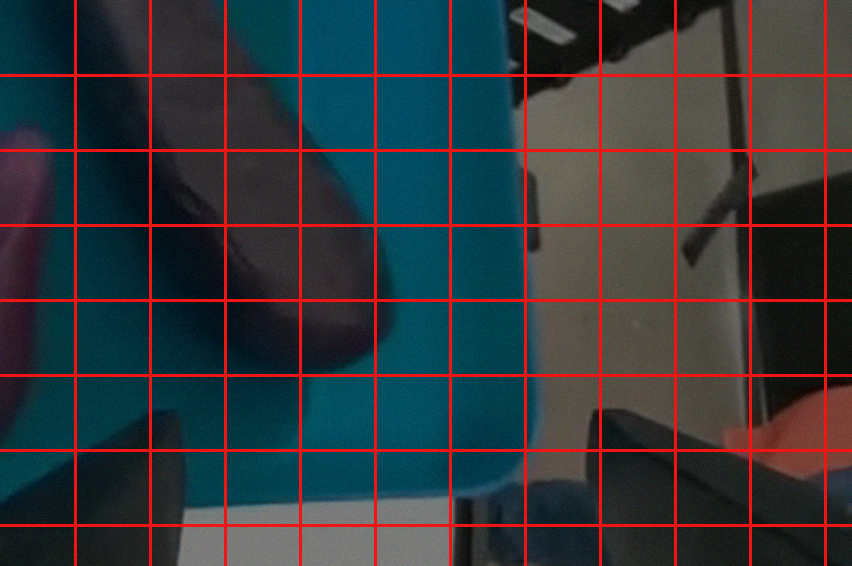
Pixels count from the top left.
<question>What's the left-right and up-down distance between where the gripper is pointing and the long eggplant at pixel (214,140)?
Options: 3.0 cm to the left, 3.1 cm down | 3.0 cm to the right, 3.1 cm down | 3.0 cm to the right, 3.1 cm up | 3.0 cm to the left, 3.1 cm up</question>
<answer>3.0 cm to the left, 3.1 cm up</answer>
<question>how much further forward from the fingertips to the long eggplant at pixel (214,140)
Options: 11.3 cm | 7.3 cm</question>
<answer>7.3 cm</answer>
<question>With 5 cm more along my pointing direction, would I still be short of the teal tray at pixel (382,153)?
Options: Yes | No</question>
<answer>Yes</answer>
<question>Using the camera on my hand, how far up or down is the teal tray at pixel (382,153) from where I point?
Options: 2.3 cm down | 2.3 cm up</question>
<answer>2.3 cm up</answer>
